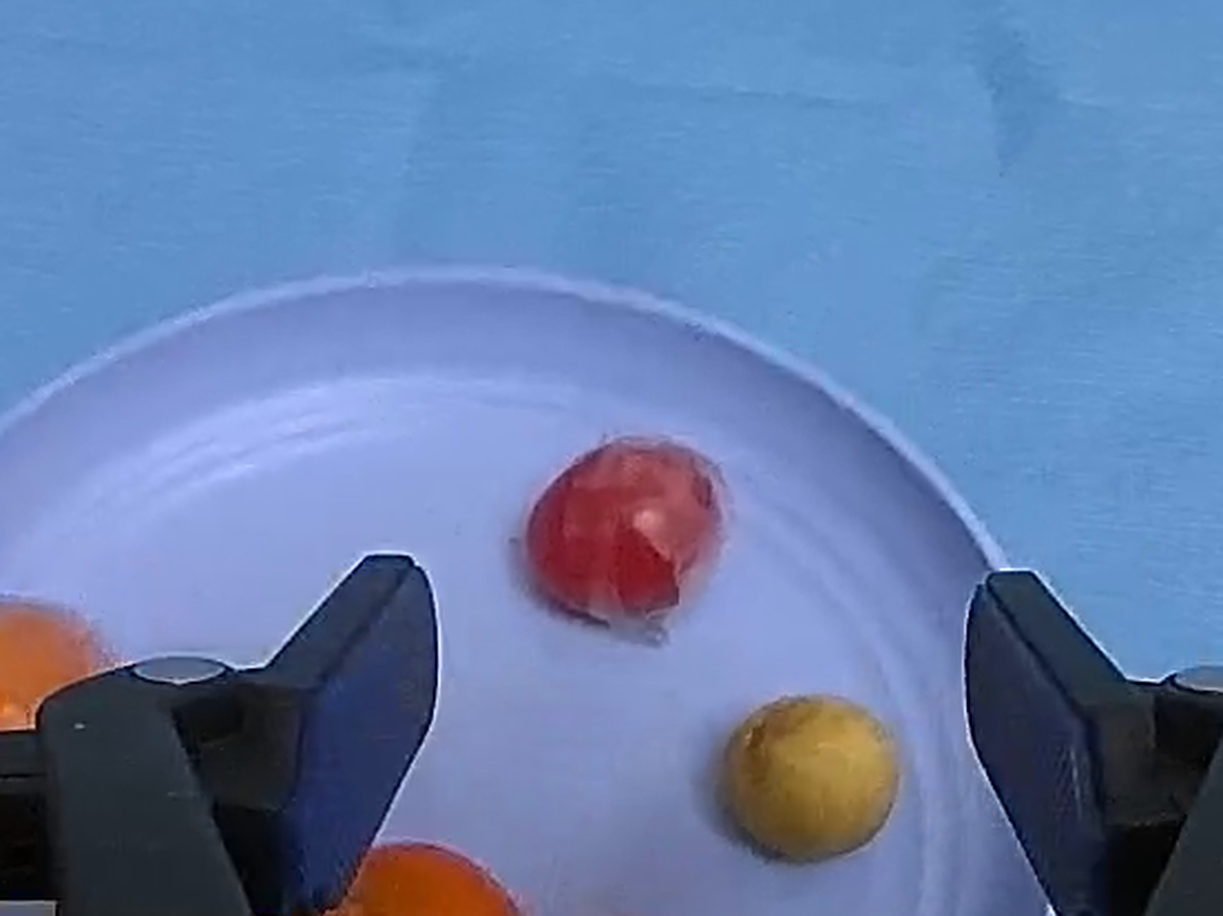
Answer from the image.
(1) A tray lid slides in from the camera's right side. Which is hidden last: the yellow fruit at pixel (808, 773) or the plastic-wrapped red fruit at pixel (624, 523)? Return JSON.
Solution: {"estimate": "the plastic-wrapped red fruit"}
(2) An instruction says 'move ___ from the yellow fruit at pixel (808, 773) to reach the plastic-wrapped red fruit at pixel (624, 523)' in the camera's view. Which word would make it wrong, right or left? Return JSON.
Solution: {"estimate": "right"}
